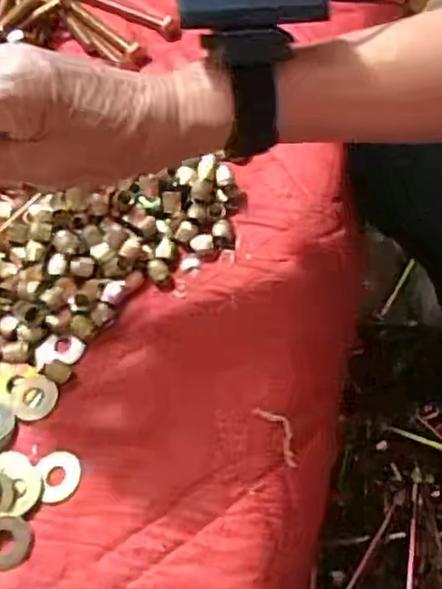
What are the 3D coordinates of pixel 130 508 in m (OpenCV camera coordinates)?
(-0.043, 0.106, 0.360)

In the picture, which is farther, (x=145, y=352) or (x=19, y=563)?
(x=145, y=352)

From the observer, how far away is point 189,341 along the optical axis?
1.291 feet

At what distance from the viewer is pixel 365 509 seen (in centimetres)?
57.0

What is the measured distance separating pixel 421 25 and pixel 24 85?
0.187 metres

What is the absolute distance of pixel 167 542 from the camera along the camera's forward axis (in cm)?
34.9

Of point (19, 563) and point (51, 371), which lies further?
point (51, 371)

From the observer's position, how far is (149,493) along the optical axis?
1.183ft

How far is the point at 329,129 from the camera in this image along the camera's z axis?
0.316m

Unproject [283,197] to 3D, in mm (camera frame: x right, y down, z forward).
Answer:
(43, -66, 425)

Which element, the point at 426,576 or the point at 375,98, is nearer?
the point at 375,98

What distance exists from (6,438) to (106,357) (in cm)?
6.4

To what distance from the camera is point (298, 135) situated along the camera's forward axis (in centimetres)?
31.9

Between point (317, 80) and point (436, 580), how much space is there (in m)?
0.416

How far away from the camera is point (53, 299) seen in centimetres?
40.2

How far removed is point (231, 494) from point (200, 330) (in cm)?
9.3

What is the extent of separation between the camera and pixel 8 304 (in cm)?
41.2

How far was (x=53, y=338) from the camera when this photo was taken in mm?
403

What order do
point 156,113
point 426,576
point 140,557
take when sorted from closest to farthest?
point 156,113, point 140,557, point 426,576

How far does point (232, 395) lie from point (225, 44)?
19.1cm

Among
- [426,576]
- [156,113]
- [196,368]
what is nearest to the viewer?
[156,113]

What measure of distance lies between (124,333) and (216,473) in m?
0.099

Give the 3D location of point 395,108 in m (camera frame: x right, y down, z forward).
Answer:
(0.087, -0.093, 0.305)
